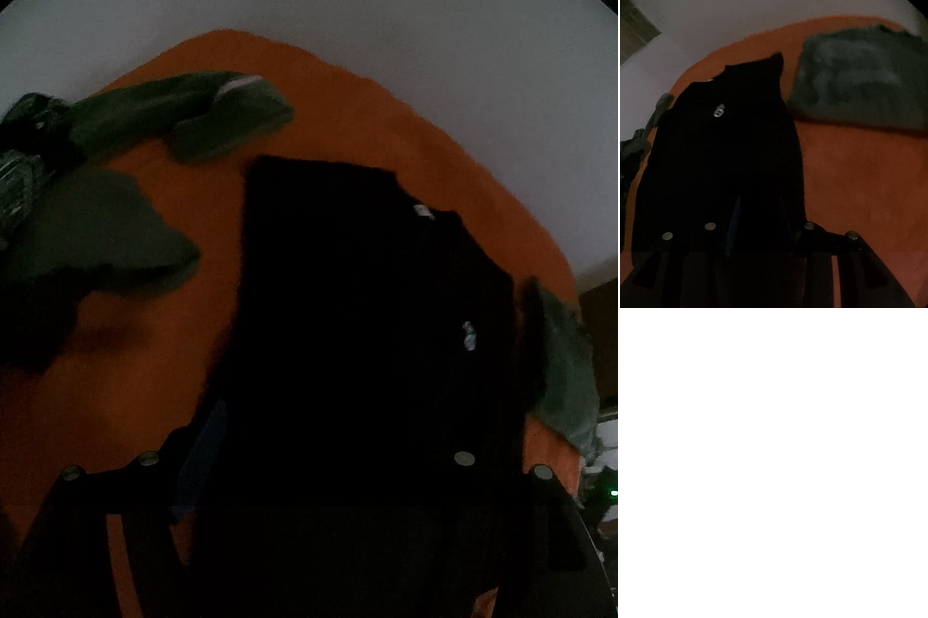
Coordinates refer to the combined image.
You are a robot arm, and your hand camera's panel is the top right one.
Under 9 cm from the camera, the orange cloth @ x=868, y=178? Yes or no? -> no
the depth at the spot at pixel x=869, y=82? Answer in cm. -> ~15.4 cm
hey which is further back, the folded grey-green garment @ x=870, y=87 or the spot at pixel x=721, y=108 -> the spot at pixel x=721, y=108
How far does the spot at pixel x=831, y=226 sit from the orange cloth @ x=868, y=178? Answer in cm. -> ~7.2 cm
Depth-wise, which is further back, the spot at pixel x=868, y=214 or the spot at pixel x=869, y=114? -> the spot at pixel x=869, y=114
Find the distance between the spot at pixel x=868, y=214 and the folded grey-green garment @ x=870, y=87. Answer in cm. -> ~16.2 cm
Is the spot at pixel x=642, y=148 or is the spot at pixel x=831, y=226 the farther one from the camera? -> the spot at pixel x=642, y=148
